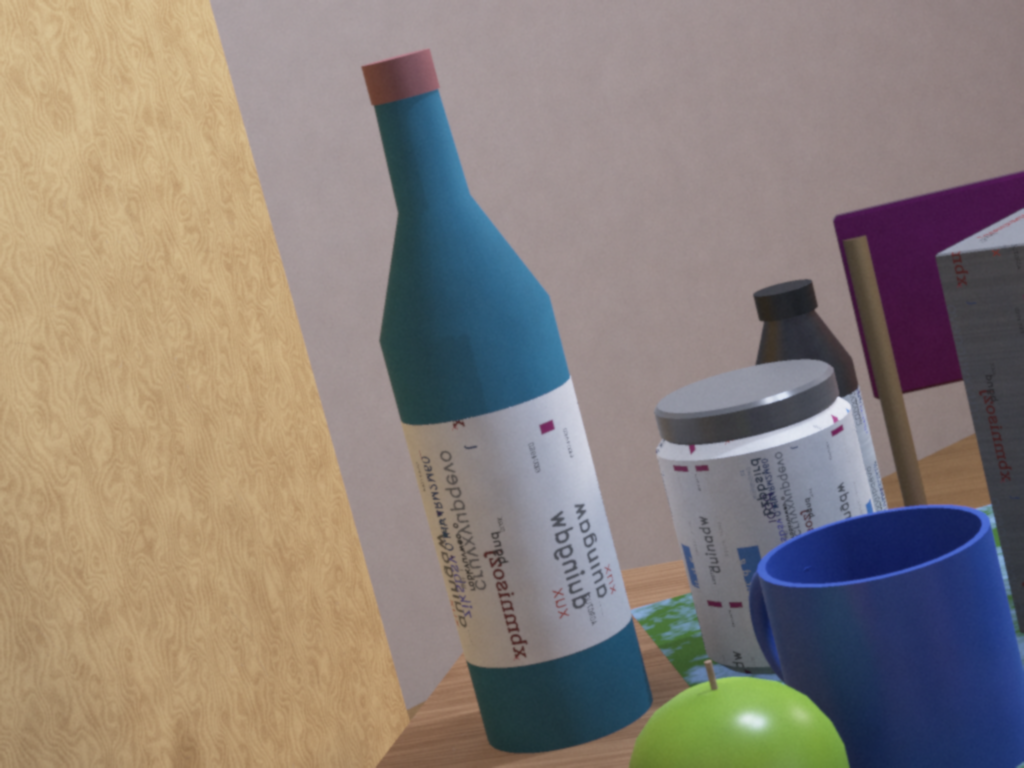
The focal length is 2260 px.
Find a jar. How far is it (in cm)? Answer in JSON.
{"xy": [753, 484], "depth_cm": 96.8}
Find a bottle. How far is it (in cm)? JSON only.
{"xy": [498, 447], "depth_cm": 94.5}
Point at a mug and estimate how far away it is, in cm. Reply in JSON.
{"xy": [898, 636], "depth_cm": 80.6}
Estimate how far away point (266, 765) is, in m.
1.096
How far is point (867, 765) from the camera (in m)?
0.822
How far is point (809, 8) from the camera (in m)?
4.675
